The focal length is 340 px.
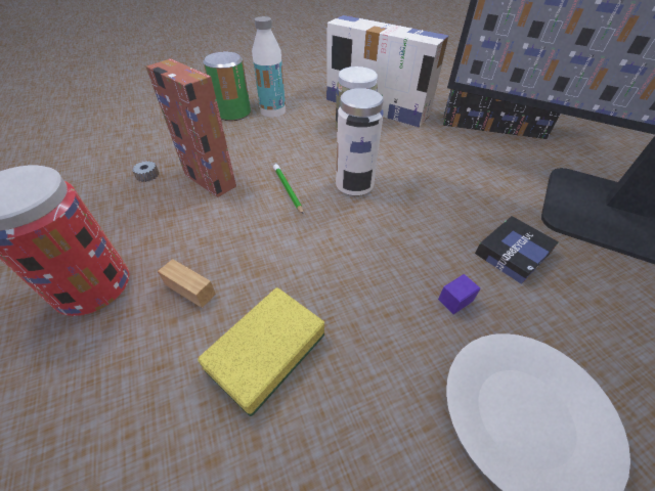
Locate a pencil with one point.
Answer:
(288, 188)

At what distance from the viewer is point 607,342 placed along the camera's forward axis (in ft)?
1.25

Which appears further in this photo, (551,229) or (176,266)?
(551,229)

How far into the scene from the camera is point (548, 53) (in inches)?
16.99

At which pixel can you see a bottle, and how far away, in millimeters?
[268,70], 651 millimeters

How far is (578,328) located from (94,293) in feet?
1.80

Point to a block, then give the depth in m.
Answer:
[187,282], 0.394 m

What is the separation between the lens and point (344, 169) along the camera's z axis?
511 millimetres

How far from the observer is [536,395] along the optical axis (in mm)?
337

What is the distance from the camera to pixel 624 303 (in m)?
0.41

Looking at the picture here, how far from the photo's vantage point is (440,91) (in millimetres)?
813

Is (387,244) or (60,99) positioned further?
(60,99)

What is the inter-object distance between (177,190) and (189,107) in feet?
0.53

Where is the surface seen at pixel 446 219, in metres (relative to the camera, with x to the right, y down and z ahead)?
(0.180, -0.039, 0.513)

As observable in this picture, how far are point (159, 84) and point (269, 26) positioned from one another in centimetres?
26.9

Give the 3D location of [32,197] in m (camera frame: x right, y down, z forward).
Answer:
(-0.262, -0.042, 0.302)

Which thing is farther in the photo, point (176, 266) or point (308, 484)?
point (176, 266)

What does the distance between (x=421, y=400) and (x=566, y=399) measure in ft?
0.46

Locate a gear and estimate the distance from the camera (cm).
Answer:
(145, 171), 55.8 cm

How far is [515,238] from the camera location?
454 millimetres

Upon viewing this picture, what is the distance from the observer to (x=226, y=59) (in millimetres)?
642
